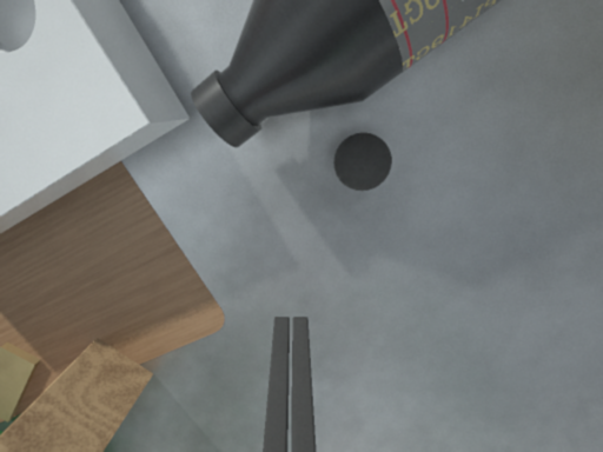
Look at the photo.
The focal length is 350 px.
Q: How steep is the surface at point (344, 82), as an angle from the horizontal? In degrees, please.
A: 51 deg.
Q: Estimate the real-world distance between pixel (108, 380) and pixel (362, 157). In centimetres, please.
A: 21.0 cm.
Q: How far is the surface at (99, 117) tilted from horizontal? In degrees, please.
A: 0 deg.
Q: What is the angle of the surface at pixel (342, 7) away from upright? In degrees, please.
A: 86 deg.
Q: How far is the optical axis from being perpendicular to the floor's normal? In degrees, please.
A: 69 deg.
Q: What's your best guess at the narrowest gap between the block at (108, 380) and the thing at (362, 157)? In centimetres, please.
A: 19.2 cm.
